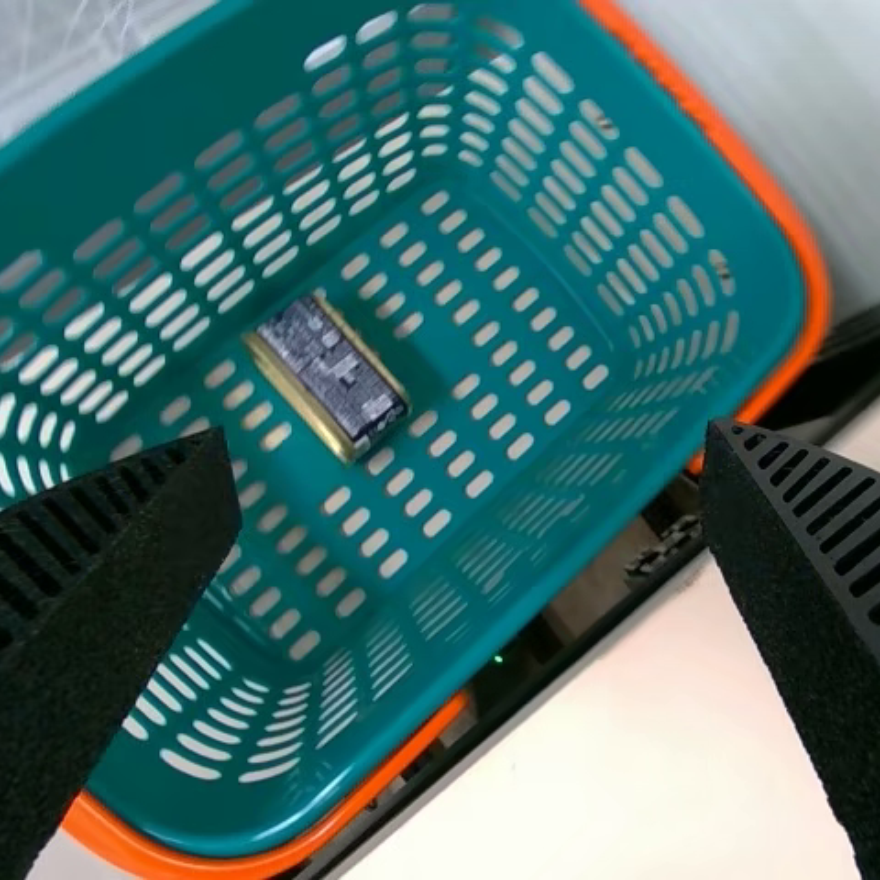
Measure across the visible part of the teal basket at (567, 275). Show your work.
Real size ≈ 25.7 cm
Opposite edges: (62, 106), (537, 610)
Size in pixels = √((537 - 62)² + (610 - 106)²) = 693 px
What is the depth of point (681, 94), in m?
0.327
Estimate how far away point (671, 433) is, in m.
0.296
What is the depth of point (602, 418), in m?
0.430
